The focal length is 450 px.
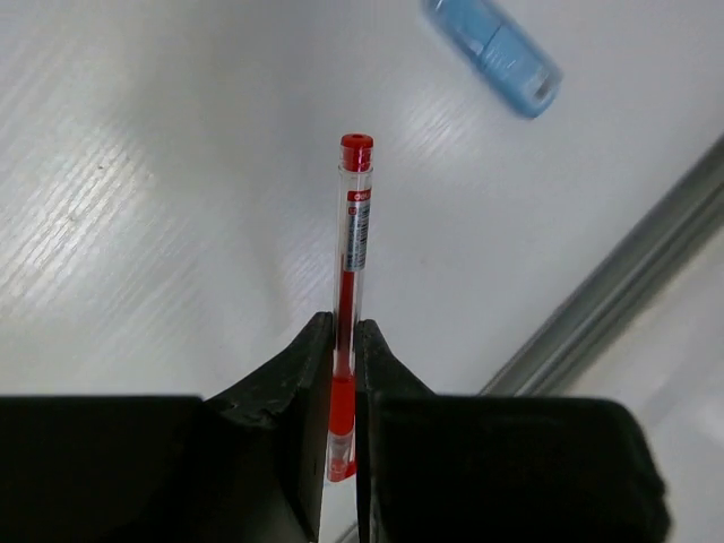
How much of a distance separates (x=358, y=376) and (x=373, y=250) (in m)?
0.15

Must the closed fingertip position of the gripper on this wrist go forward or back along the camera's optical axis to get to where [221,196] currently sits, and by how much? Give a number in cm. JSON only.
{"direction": "forward", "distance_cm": 5.0}

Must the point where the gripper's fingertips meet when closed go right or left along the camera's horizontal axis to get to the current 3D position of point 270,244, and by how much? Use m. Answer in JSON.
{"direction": "left", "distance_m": 0.038}

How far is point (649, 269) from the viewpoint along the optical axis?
328 mm

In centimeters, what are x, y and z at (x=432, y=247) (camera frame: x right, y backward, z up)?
(3.9, -24.9, 1.6)

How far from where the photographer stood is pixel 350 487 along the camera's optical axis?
5.8 centimetres

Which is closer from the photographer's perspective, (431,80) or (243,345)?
(431,80)

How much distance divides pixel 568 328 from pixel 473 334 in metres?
0.08

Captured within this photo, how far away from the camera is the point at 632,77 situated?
251mm

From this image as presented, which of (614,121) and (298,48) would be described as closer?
(298,48)

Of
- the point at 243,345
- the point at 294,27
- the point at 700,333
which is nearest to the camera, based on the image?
the point at 294,27

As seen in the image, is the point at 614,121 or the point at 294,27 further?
the point at 614,121

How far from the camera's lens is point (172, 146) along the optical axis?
185 mm

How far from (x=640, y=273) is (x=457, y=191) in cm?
18.2

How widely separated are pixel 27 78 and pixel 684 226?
396 millimetres

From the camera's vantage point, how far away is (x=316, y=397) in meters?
0.08

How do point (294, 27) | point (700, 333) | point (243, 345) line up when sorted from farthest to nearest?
point (700, 333), point (243, 345), point (294, 27)

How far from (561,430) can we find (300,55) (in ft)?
0.63

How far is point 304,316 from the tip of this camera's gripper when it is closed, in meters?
0.09

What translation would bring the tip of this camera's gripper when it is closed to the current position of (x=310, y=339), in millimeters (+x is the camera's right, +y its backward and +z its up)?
(-7, 34, 0)

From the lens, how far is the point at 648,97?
0.856ft

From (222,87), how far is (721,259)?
0.37m

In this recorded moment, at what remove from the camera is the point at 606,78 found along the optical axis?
24.5 centimetres

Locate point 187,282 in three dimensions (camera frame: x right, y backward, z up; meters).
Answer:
(-0.082, -0.209, -0.003)

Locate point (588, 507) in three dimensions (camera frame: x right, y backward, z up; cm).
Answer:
(1.5, -2.9, -1.5)

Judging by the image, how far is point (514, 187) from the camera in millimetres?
252

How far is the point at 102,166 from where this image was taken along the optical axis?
179mm
